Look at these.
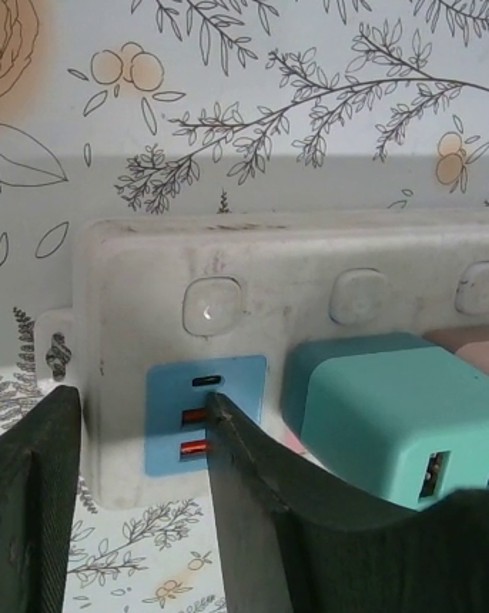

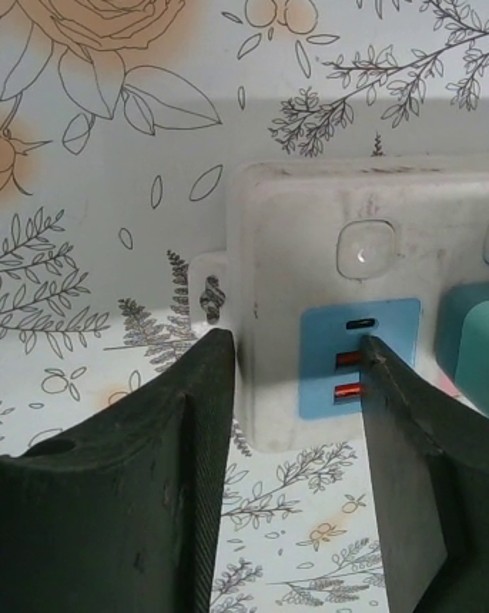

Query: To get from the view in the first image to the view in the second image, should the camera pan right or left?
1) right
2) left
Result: 2)
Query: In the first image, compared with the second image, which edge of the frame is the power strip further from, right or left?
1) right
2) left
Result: 1)
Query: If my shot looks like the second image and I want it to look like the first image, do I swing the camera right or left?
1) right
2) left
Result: 1)
